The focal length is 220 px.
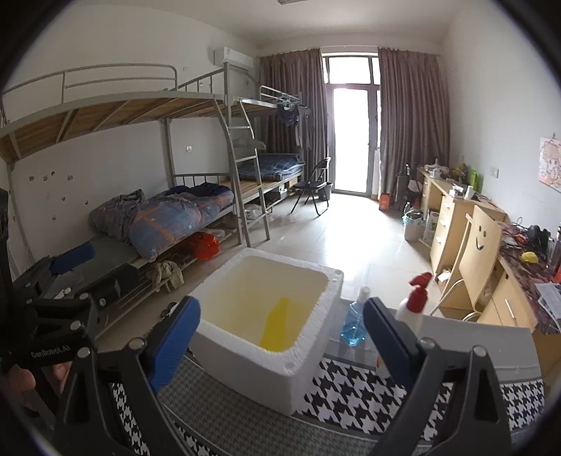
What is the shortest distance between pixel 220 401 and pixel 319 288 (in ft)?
0.795

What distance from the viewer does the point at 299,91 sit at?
9.957 ft

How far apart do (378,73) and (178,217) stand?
368.1cm

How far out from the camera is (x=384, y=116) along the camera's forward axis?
2721mm

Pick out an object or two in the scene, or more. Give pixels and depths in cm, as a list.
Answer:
- blue liquid bottle (355, 324): 33.2 cm
- yellow cloth (277, 328): 32.0 cm
- houndstooth table cover (354, 389): 26.7 cm
- white spray bottle (412, 309): 22.8 cm
- white foam box (309, 354): 18.3 cm
- bunk bed (193, 100): 137.5 cm

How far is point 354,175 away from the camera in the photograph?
352.0cm

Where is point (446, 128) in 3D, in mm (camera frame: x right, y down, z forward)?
(2594, -1728, 2274)

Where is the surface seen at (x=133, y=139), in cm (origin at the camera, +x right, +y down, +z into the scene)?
(-156.6, -106.2, 170.6)

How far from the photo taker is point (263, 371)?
7.02 inches

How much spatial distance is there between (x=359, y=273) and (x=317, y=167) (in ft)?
5.124

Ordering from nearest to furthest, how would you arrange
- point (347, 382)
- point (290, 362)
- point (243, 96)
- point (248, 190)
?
point (290, 362)
point (347, 382)
point (248, 190)
point (243, 96)

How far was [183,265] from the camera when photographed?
66.14 inches

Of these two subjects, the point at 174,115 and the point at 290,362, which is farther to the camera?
the point at 174,115

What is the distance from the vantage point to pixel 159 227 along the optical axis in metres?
1.149

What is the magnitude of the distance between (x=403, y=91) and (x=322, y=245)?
2.811m

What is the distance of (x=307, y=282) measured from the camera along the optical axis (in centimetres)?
30.8

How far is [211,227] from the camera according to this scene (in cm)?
235.9

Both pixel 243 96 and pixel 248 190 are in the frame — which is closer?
pixel 248 190
